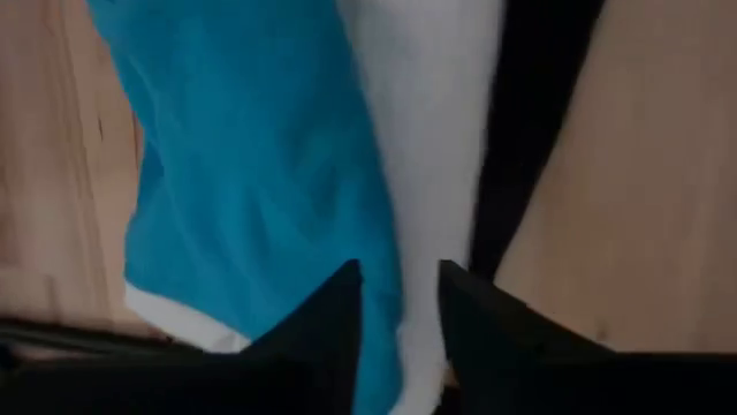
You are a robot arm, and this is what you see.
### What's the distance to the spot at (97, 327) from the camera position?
approximately 38.7 cm

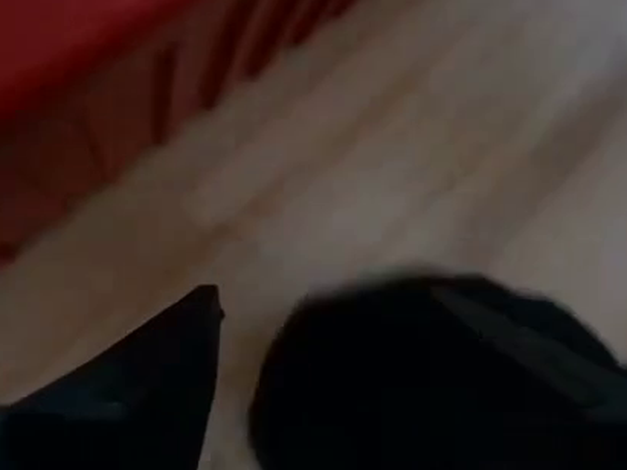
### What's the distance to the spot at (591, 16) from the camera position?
approximately 33.3 cm

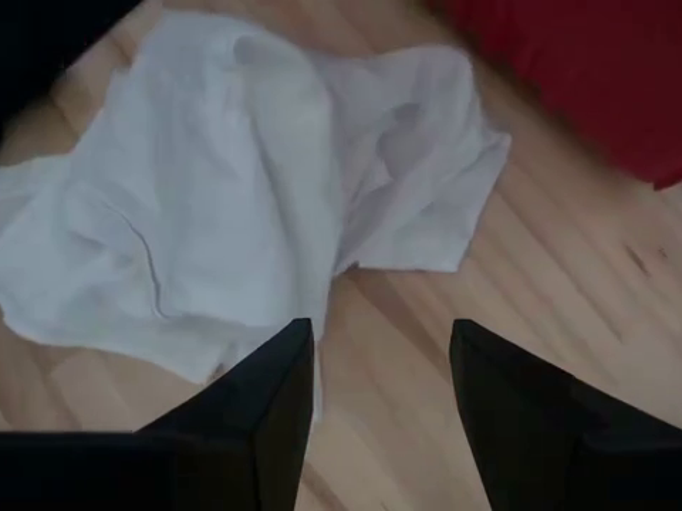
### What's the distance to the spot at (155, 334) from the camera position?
approximately 38.4 cm

